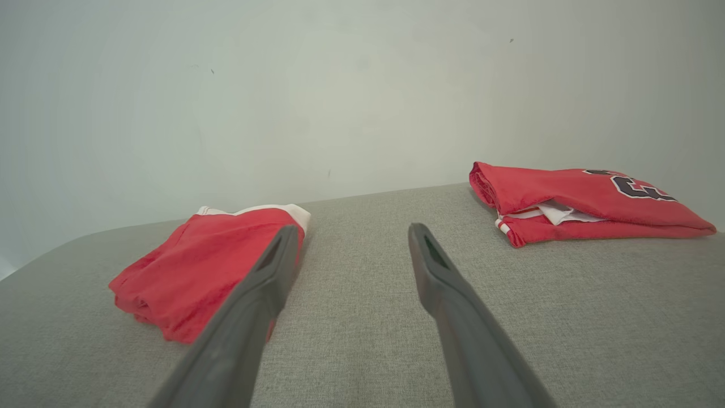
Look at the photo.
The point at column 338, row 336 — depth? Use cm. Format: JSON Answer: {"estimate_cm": 22.4}
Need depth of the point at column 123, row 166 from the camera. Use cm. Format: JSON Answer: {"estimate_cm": 66.5}
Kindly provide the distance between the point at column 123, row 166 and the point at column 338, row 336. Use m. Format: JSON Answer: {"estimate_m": 0.755}
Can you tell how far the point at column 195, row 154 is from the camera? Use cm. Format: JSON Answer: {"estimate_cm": 64.2}
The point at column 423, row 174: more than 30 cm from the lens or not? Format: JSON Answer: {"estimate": true}
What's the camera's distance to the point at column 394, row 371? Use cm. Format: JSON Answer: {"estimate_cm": 19.4}
